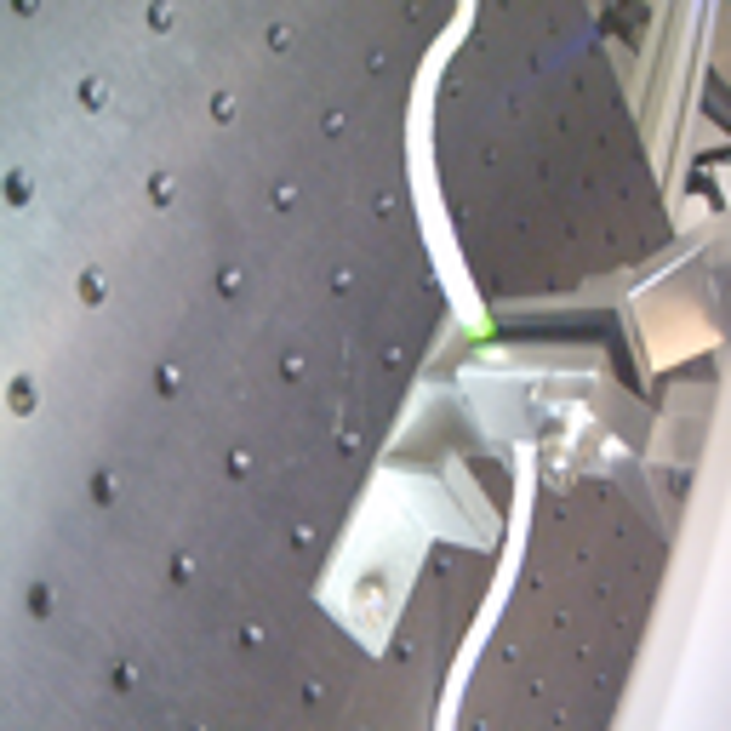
Estimate how far from the lens the grey bracket at column 425, row 493 is.
Answer:
16.6 centimeters
In terms of depth, which comes first from the camera: pixel column 659, row 48 or pixel column 299, row 168?
Answer:
pixel column 299, row 168
Give me the direct distance from pixel column 499, row 237 to the grey bracket at column 425, row 493.
Answer:
8.5 centimeters
How far away does pixel column 499, row 237 sit from the point where this was shot?
Answer:
21.3 centimeters
hey which is further back, pixel column 322, row 294 or pixel column 77, row 476
Answer:
pixel column 322, row 294
